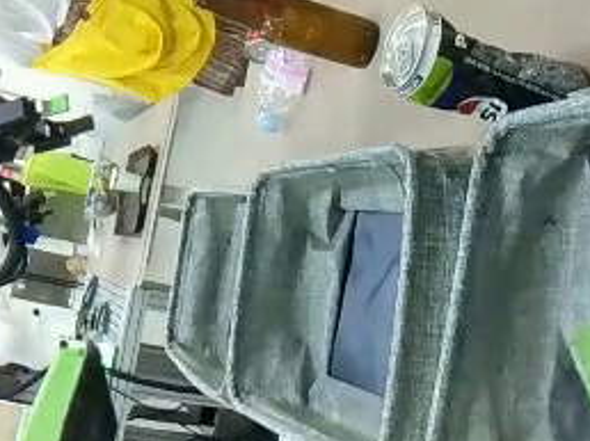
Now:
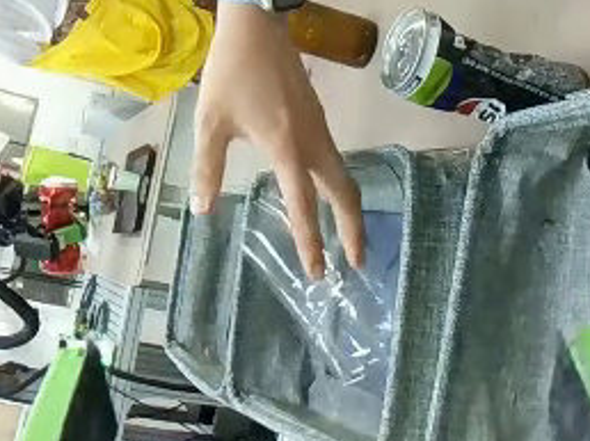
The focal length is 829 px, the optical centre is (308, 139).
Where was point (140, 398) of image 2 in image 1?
[141, 399]
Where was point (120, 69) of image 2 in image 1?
[121, 70]
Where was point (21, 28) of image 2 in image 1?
[23, 29]
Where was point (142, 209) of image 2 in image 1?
[144, 210]
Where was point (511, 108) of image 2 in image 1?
[512, 107]
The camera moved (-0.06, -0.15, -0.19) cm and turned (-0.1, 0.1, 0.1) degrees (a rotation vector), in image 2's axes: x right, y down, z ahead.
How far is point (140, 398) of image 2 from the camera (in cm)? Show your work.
Match in image 1: (141, 399)
Lens distortion: too large to triangulate
Depth ≈ 231.8 cm
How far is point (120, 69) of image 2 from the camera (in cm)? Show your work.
Match in image 1: (121, 70)
Lens distortion: small
Without the rotation = (121, 70) rotated by (0.1, -0.1, -0.1) degrees = (119, 69)
Shift in x = 119 − 120 = -1 px, too small to triangulate
Depth ≈ 258.8 cm
